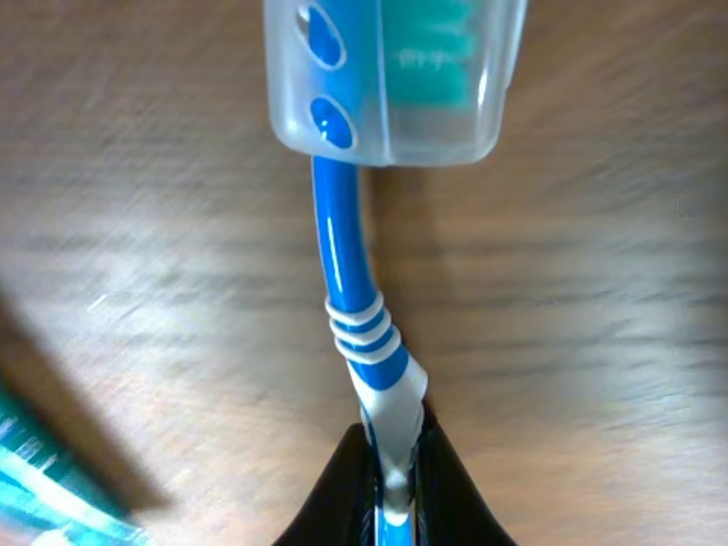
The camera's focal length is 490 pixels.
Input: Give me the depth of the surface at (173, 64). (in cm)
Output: Somewhere near 6.5 centimeters.
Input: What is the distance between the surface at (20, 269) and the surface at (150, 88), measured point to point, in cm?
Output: My estimate is 4.5 centimeters.
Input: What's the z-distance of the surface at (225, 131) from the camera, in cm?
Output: 6.9 centimeters from the camera.
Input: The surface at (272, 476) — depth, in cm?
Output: Approximately 11.2 centimeters.
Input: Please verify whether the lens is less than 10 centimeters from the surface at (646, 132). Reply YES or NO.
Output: YES
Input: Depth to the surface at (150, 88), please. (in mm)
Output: Maybe 68 millimeters.
